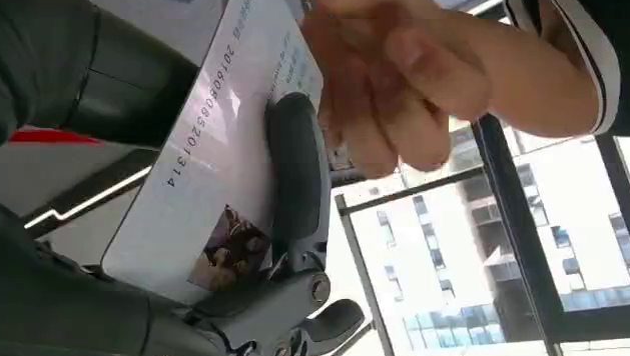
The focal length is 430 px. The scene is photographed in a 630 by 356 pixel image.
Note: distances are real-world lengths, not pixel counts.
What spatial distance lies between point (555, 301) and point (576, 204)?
725mm

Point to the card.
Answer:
(213, 166)

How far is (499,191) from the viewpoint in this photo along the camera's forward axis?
333.5 centimetres

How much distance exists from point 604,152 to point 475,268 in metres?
1.370

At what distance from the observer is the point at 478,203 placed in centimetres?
377.2

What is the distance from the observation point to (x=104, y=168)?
15.000 ft

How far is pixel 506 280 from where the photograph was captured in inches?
144.86

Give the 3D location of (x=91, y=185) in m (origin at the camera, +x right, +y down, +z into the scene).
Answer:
(-2.512, 0.085, 4.711)

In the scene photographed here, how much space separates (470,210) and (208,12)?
2719 mm

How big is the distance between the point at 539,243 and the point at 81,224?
4652 millimetres

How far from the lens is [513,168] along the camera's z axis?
3.289m

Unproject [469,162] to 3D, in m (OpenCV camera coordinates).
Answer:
(1.315, -0.128, 3.807)

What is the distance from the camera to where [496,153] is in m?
3.343

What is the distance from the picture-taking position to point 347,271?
4.115 meters

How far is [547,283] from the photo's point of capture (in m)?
3.227
